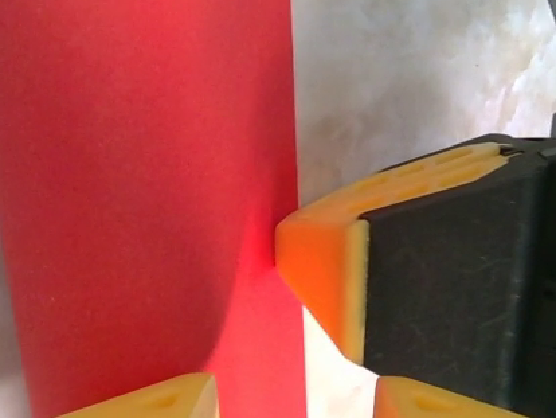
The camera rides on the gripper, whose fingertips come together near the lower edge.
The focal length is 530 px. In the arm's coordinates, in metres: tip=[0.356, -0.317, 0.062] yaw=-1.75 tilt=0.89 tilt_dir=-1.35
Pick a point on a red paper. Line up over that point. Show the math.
Red paper: pixel (126, 2)
Spot straight below the gripper: (160, 338)
Error right in the picture ≈ -0.007 m
Error up in the picture ≈ 0.072 m
Picture right, in the arm's axes = (cos(yaw), sin(yaw)) = (cos(-1.75), sin(-1.75)) = (-0.178, -0.984)
Picture up, in the arm's axes = (-sin(yaw), cos(yaw)) = (0.984, -0.178)
Move = error right × picture right + error up × picture up = -0.007 × (-0.178, -0.984) + 0.072 × (0.984, -0.178) = (0.072, -0.006) m
Goal = tip + move = (0.356, -0.317) + (0.072, -0.006) = (0.428, -0.323) m
Length of the move = √(0.072² + (-0.006)²) = 0.072 m
Lined up to begin with (within 0.02 m)? 0.072 ≥ 0.02, so no
